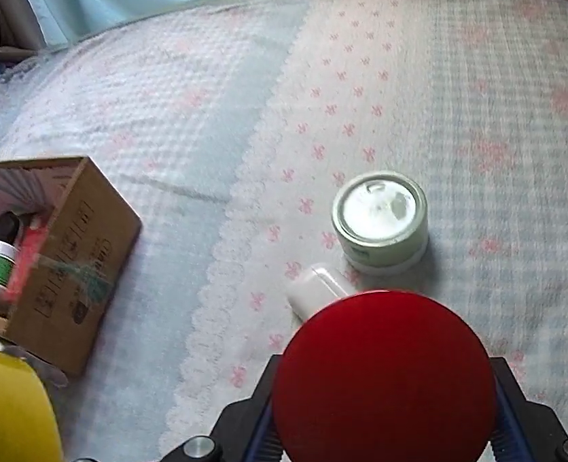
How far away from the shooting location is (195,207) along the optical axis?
0.40 meters

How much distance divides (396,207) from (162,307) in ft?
0.70

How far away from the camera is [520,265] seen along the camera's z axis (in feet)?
0.88

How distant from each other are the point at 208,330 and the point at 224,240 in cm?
8.2

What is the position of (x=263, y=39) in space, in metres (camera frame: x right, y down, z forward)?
(-0.040, -0.270, 0.548)

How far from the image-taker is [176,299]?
0.35 meters

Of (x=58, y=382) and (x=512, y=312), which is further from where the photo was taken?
(x=58, y=382)

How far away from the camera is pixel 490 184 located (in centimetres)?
31.5

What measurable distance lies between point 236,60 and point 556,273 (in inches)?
18.45

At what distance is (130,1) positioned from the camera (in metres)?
1.02

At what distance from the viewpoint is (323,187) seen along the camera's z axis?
365mm

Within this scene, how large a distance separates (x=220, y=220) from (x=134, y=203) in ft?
0.39

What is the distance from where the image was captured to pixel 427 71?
417mm

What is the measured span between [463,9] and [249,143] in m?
0.35

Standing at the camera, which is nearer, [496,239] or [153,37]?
[496,239]

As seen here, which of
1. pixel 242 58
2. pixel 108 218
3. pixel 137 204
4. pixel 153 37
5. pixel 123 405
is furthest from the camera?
pixel 153 37

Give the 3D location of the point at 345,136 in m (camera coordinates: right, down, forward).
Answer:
(0.057, -0.091, 0.392)

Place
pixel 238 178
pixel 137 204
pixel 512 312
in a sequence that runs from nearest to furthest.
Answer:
pixel 512 312 → pixel 238 178 → pixel 137 204

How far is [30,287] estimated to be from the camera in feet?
0.93

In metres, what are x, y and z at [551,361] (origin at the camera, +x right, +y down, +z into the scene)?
(0.173, 0.086, 0.223)

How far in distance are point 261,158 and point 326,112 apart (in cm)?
8.3

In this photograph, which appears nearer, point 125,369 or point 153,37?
point 125,369

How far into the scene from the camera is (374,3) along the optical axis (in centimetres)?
53.0
